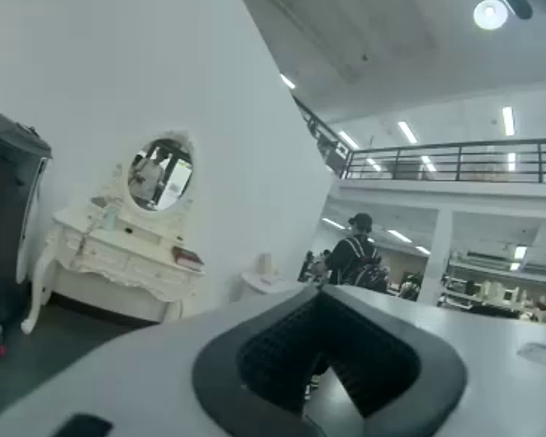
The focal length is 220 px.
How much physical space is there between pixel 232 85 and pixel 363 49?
14.418ft

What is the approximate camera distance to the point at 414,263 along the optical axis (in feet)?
17.02

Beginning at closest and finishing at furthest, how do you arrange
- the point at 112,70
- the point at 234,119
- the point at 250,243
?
1. the point at 112,70
2. the point at 234,119
3. the point at 250,243

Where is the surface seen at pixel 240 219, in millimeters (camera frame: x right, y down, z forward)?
(-298, 9, 2080)

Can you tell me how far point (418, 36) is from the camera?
3.11 metres

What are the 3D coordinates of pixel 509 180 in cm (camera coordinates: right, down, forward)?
(363.7, -44.2, 233.0)

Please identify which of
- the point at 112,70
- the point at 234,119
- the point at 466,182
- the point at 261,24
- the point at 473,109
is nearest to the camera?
the point at 112,70

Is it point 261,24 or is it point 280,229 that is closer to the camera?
point 280,229

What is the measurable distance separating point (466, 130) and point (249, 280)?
5.65 m

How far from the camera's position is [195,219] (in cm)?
185.5

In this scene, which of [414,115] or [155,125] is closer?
[155,125]

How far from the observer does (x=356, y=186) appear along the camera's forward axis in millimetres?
4498

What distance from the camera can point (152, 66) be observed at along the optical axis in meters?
1.39

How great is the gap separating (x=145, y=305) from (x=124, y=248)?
29.73 inches

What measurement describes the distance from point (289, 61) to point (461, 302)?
6467 mm

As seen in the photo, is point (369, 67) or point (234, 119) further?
point (369, 67)

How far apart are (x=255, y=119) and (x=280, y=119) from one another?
0.30 meters

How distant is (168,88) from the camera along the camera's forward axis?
1.51m

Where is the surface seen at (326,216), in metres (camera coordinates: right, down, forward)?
(1.359, -0.039, 5.660)

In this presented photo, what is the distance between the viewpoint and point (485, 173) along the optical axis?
2.64m

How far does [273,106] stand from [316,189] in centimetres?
106.3

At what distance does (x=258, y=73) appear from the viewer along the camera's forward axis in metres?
1.87

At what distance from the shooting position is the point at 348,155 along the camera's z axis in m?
5.34
